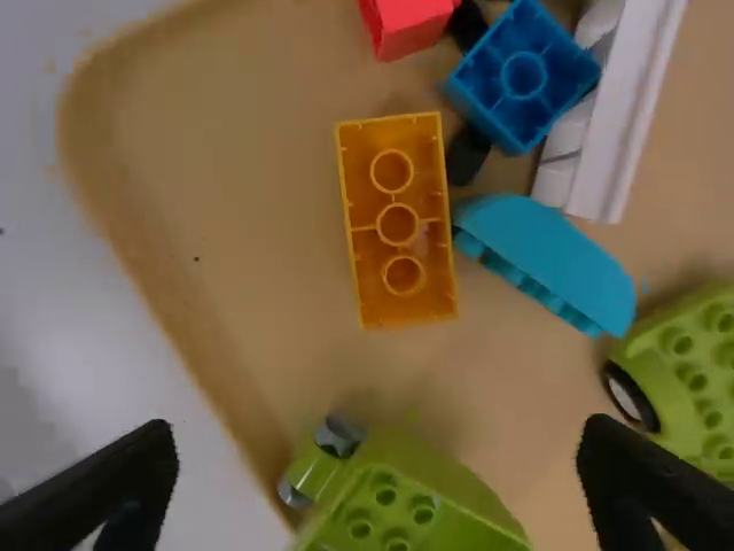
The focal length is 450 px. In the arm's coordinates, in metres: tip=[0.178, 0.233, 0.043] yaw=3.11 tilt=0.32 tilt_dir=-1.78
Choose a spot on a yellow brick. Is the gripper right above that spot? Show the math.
Yellow brick: pixel (424, 225)
Where the gripper would land: (366, 338)
Gap right in the image ≈ 0.020 m
Gap up in the image ≈ 0.045 m
Image right, in the arm's axes = (cos(yaw), sin(yaw)) = (cos(3.11), sin(3.11)) = (-1.000, 0.032)
Image up, in the arm's axes = (-sin(yaw), cos(yaw)) = (-0.032, -1.000)
Move = gap right × image right + gap up × image up = 0.020 × (-1.000, 0.032) + 0.045 × (-0.032, -1.000) = (-0.021, -0.044) m
Goal = tip + move = (0.178, 0.233) + (-0.021, -0.044) = (0.157, 0.189) m
Length of the move = √((-0.021)² + (-0.044)²) = 0.049 m
Lined up (within 0.02 m)? 0.049 ≥ 0.02, so no
